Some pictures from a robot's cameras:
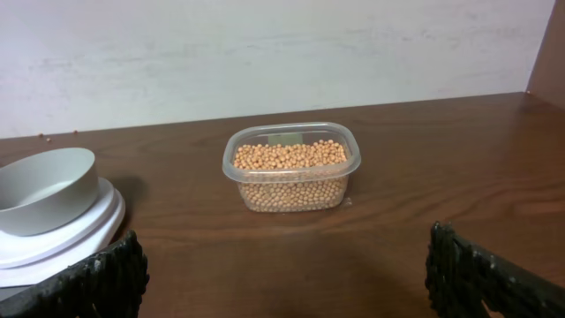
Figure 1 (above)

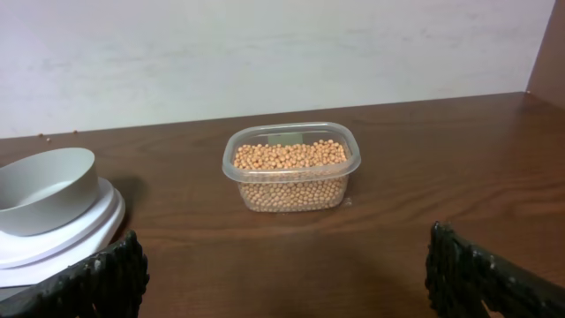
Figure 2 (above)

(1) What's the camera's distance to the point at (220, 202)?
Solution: 38.2 centimeters
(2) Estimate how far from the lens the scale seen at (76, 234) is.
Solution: 29.9 centimeters
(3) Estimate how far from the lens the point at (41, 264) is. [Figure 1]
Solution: 28.3 centimeters
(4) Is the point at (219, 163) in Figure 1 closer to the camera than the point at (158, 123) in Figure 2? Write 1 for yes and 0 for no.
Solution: 1
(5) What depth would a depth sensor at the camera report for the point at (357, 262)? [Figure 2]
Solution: 28.3 centimeters
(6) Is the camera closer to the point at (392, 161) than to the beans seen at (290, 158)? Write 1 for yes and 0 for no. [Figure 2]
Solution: 0
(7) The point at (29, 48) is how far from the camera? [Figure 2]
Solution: 52.3 centimeters
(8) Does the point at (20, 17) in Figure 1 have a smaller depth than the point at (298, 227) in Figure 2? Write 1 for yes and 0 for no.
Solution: 0
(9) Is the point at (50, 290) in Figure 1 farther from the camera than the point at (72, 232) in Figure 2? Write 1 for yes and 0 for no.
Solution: 0
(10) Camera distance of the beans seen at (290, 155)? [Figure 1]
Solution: 36.2 centimeters
